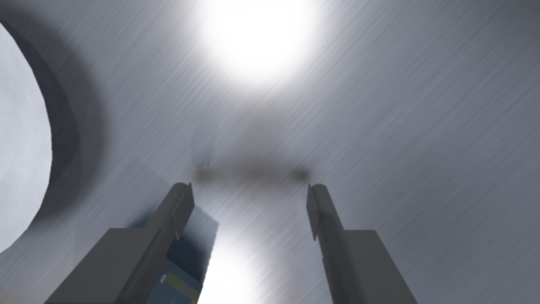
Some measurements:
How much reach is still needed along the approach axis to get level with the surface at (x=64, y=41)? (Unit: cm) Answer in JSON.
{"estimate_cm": 4.1}
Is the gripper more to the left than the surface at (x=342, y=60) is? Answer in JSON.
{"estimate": true}
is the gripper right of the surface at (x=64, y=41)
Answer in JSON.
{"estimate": true}
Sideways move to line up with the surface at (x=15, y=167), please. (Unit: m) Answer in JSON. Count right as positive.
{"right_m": -0.148}
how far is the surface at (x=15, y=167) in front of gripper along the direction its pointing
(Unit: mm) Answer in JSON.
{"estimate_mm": 14}
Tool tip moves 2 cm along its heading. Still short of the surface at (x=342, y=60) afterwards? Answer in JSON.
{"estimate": true}
